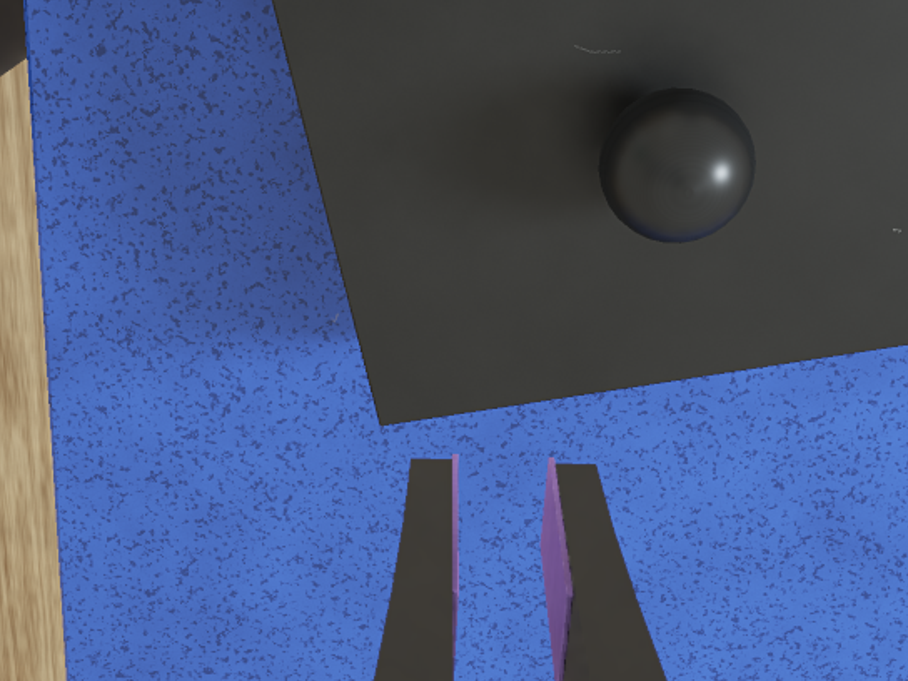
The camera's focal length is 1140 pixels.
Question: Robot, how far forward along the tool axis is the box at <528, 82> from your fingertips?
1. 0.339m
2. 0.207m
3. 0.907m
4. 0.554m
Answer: 2. 0.207m

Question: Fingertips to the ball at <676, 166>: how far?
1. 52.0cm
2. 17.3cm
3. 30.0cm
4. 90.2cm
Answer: 2. 17.3cm

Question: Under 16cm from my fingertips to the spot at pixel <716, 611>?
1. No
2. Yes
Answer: 1. No

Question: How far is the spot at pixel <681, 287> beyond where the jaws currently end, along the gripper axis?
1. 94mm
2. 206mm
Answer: 2. 206mm

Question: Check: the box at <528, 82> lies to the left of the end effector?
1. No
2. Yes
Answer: 1. No

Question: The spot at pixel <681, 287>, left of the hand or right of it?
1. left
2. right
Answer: 2. right

